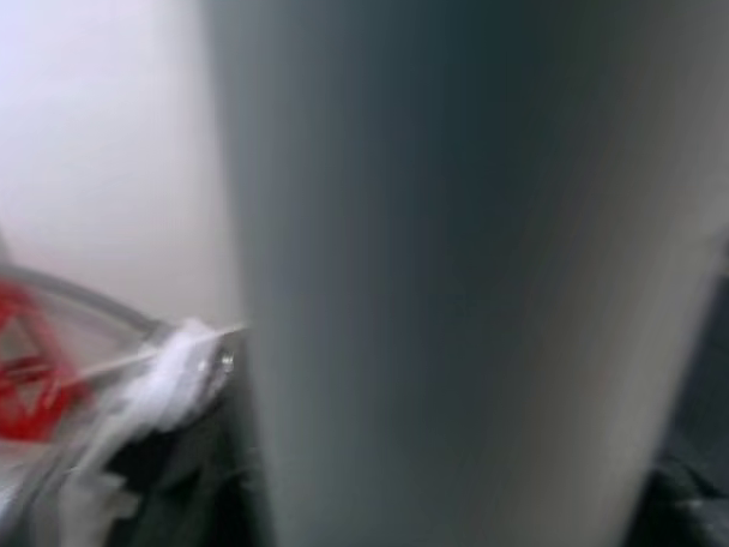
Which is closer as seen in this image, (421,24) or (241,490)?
(421,24)

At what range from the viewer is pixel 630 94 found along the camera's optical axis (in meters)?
0.043

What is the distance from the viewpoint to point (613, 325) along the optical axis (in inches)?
2.08

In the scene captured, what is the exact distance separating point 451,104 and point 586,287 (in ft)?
0.077

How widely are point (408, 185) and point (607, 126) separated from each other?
0.063 ft

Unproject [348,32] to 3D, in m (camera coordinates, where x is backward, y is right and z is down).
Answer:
(-0.045, -0.002, -0.022)

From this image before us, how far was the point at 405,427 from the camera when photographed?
6.0 centimetres

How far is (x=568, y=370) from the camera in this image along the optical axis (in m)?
0.053

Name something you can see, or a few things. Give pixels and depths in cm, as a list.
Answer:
- pale leg (464, 276): 5.1 cm

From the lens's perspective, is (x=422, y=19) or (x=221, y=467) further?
(x=221, y=467)

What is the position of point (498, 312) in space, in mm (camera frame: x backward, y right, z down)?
(-52, 14, 4)

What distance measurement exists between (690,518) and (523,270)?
4.1 centimetres

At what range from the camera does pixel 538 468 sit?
0.062m

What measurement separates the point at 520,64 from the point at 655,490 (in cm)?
5.5

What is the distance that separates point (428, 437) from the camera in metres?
0.060

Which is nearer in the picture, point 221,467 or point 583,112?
point 583,112

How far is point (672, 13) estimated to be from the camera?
0.135 feet

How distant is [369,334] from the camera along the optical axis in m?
0.056
